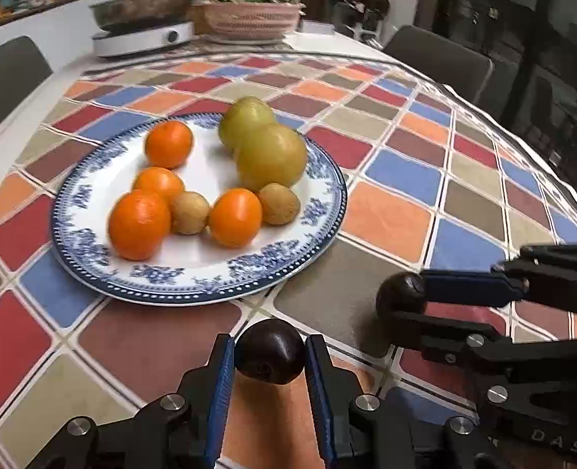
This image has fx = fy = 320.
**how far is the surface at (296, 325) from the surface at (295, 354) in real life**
43 millimetres

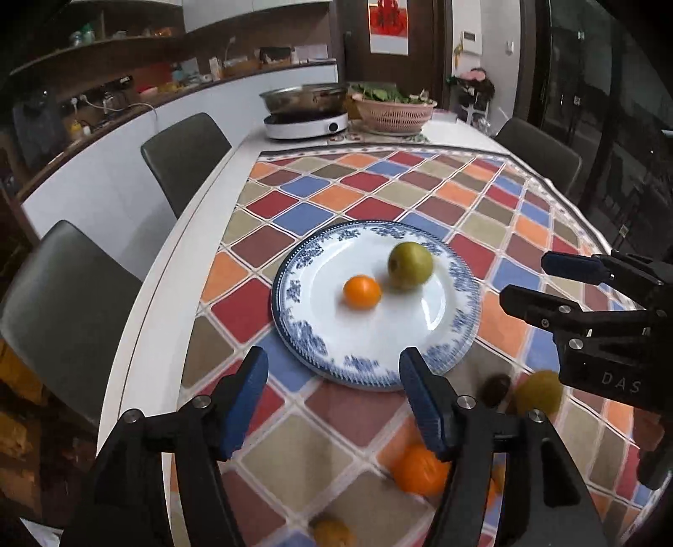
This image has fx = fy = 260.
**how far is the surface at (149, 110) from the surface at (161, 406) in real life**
1227 millimetres

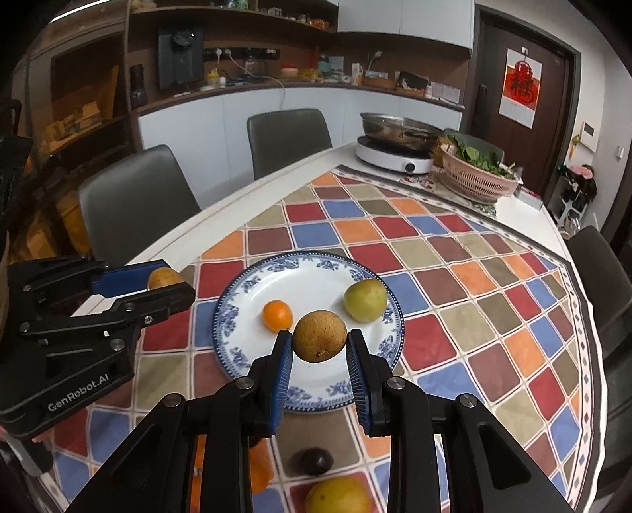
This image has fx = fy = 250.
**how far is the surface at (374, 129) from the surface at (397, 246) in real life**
437 millimetres

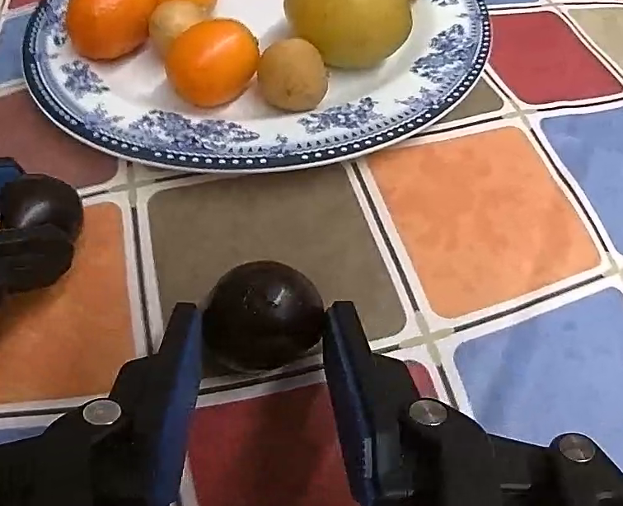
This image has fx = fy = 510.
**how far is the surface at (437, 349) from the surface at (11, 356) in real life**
125 millimetres

